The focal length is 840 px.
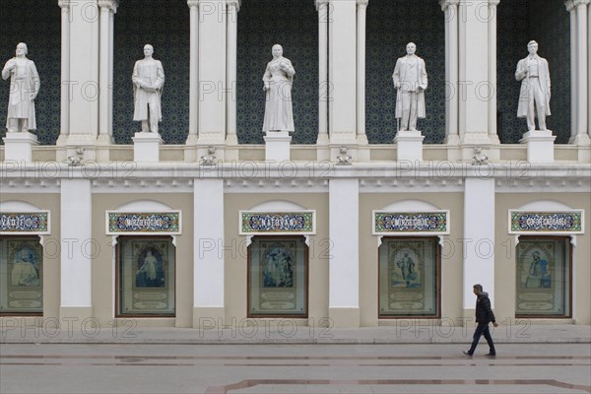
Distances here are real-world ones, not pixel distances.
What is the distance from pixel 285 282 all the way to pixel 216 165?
3685mm

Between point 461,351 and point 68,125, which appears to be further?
point 68,125

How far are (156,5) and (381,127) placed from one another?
7984mm

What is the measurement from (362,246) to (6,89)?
12332mm

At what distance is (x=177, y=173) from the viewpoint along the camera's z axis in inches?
871

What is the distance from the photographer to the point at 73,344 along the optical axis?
20.3 meters

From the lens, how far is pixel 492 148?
2262 cm

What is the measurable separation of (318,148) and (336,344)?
5.49 meters

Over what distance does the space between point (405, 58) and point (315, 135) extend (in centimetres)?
427

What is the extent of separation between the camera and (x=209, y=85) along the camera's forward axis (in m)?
22.6

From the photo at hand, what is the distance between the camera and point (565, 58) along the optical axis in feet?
80.8

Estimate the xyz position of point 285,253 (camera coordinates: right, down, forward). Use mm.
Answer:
(-281, 1540, 22766)

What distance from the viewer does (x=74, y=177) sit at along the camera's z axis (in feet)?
72.8

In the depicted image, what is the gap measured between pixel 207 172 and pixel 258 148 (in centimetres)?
162

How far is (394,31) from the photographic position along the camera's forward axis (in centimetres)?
2606

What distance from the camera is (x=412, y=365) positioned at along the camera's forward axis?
17094 mm

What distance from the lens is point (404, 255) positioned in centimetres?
2281

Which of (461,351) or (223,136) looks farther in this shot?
(223,136)

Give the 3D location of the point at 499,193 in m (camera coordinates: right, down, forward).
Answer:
(5.49, -0.09, 22.47)

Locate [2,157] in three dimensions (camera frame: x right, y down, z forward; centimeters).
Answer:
(-798, -109, 2278)

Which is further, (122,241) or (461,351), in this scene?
(122,241)
